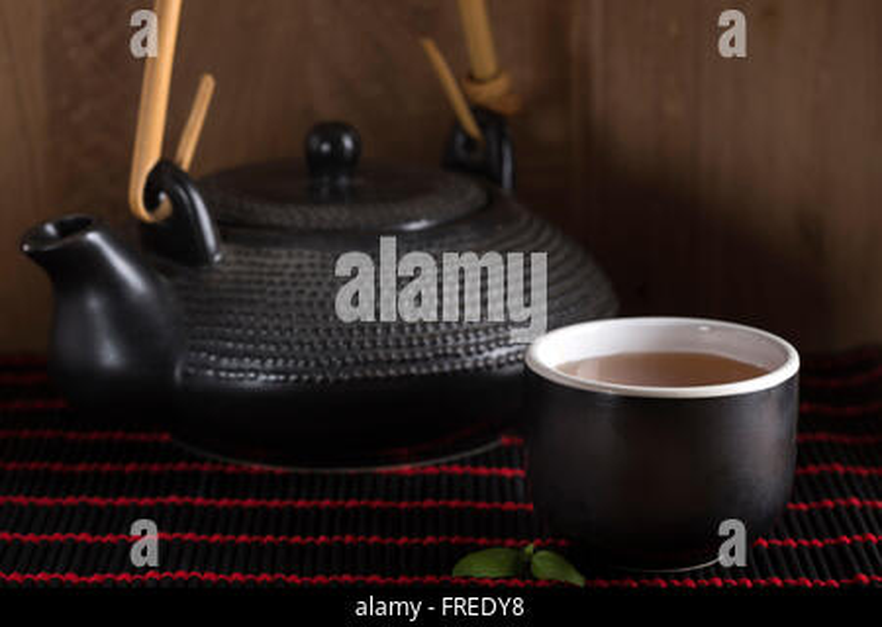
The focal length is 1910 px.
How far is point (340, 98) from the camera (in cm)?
74.2
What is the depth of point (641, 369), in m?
0.57
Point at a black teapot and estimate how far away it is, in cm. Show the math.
Pixel: (281, 300)
Edges: (57, 324), (604, 283)
Size in the image = √((604 − 57)² + (324 − 283)²) = 549 px
Actual size ≈ 17.3 cm
Distance = focal length × actual size / size in the image = 1910 × 17.3 / 549 = 60.2 cm
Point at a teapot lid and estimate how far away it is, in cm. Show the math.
Pixel: (338, 191)
Edges: (200, 189), (487, 192)
Size in the image = √((487 − 200)² + (192 − 189)²) = 287 px
Actual size ≈ 9.6 cm
Distance = focal length × actual size / size in the image = 1910 × 9.6 / 287 = 63.9 cm
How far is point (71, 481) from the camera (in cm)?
61.4
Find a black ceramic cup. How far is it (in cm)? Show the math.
Pixel: (659, 443)
Edges: (528, 455), (794, 430)
Size in the image = √((794 − 528)² + (455 − 430)²) = 267 px
Actual size ≈ 7.4 cm
Distance = focal length × actual size / size in the image = 1910 × 7.4 / 267 = 52.9 cm
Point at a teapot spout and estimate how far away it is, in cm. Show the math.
Pixel: (104, 314)
Edges: (65, 218), (146, 400)
Size in the image = √((146 − 65)² + (400 − 218)²) = 199 px
Actual size ≈ 6.2 cm
Distance = focal length × actual size / size in the image = 1910 × 6.2 / 199 = 59.5 cm
